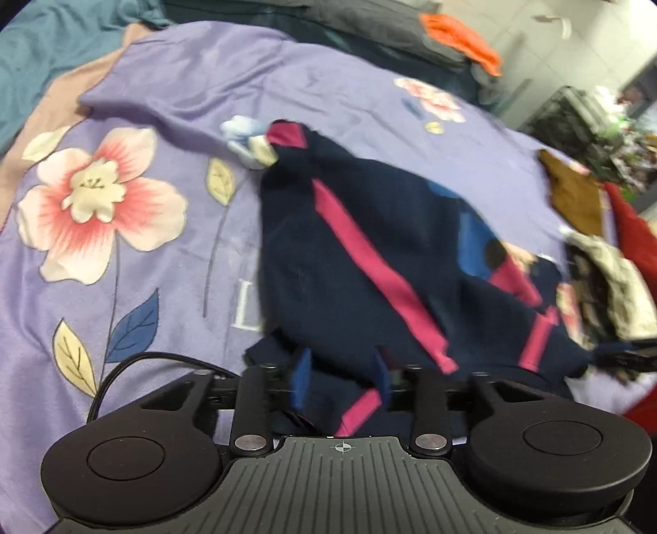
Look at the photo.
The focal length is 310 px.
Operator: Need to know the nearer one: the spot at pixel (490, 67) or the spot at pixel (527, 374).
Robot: spot at pixel (527, 374)
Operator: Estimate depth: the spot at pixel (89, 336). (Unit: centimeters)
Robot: 13.9
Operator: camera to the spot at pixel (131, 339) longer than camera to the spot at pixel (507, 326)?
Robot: no
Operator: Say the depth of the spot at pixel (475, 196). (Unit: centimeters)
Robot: 40.2
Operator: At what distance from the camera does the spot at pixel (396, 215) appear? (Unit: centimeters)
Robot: 24.8
